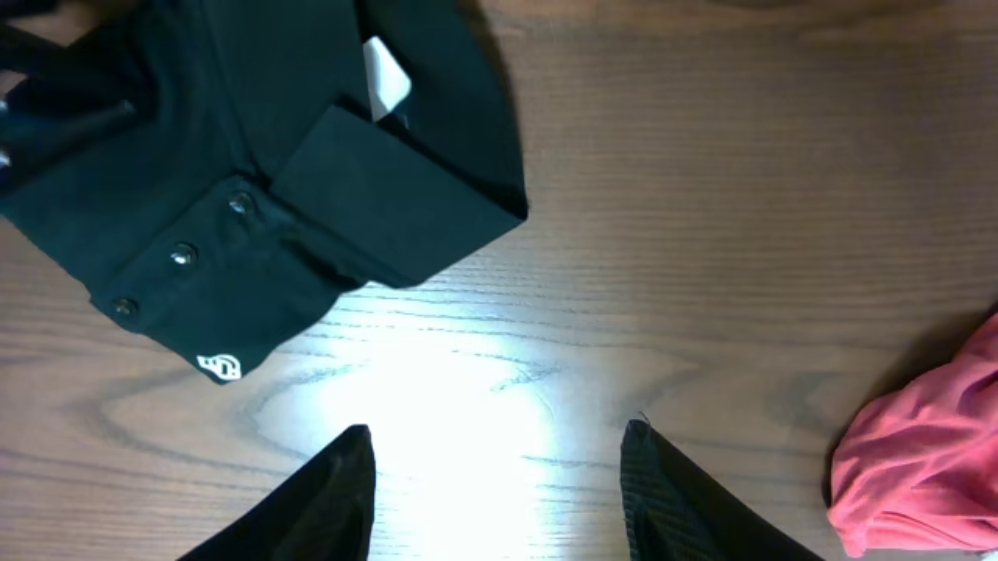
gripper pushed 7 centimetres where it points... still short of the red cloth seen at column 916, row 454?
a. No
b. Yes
b
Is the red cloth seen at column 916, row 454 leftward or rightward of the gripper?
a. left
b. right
b
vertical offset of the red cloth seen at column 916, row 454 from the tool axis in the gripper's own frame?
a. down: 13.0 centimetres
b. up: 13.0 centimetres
a
